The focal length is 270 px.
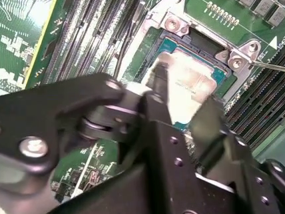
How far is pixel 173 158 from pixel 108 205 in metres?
0.024

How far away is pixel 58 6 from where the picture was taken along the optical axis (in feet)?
0.428

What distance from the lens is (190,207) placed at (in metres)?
0.064

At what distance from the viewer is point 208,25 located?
0.154 metres

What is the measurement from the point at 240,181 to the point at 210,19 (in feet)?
0.328

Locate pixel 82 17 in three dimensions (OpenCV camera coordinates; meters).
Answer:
(-0.034, -0.051, 0.154)

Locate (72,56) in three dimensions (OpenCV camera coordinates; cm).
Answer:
(-4.2, -3.1, 16.7)

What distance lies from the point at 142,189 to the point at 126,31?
0.357 feet

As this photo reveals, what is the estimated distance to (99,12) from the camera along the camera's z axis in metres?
0.153

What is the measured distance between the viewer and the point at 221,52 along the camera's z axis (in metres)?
0.159

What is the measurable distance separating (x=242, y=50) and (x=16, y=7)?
134 millimetres

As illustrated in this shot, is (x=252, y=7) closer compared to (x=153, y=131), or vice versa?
(x=153, y=131)

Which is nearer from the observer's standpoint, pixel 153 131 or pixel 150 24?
pixel 153 131

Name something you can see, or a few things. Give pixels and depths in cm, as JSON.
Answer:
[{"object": "cpu", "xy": [188, 76], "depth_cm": 16.3}]

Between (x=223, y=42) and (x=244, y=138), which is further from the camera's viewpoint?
(x=244, y=138)

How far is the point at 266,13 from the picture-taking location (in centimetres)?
14.3

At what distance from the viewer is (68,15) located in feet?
0.502

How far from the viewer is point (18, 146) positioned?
0.065 metres
